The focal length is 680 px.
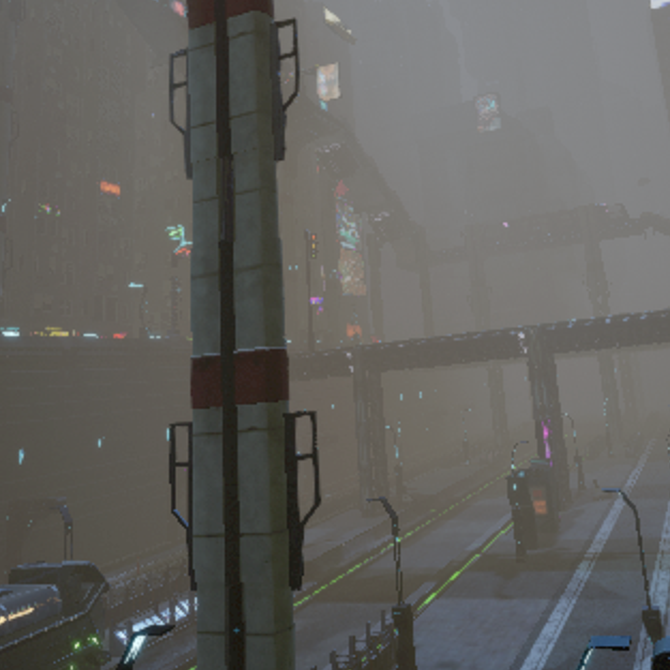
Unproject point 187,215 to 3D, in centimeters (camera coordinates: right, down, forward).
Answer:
(-1486, -1303, 7385)

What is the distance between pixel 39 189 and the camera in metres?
58.0

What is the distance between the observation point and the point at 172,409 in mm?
54749

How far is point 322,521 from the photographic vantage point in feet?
176

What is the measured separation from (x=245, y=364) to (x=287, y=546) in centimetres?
375

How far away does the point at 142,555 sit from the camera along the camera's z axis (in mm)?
49979

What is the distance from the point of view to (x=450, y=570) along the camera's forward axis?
3721 centimetres

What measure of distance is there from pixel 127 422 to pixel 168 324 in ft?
80.4

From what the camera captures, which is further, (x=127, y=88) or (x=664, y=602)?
(x=127, y=88)

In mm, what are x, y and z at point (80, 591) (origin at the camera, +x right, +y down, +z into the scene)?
(-7742, 7790, 25380)

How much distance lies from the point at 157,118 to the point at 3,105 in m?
33.1

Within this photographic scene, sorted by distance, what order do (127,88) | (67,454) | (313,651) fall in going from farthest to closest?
(127,88), (67,454), (313,651)

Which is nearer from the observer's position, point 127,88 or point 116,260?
point 116,260

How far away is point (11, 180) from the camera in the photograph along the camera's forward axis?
57545mm

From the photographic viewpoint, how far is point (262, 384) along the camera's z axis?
49.8 ft

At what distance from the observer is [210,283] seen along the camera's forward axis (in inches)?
629

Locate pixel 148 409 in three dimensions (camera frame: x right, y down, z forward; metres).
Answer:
(-12.49, 4.63, 52.75)

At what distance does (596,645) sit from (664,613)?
777 inches

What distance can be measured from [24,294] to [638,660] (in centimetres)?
4916

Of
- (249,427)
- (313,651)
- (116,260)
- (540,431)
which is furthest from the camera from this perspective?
(116,260)

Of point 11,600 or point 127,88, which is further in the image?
point 127,88

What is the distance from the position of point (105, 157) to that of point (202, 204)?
52.1 metres

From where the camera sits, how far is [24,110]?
58075mm
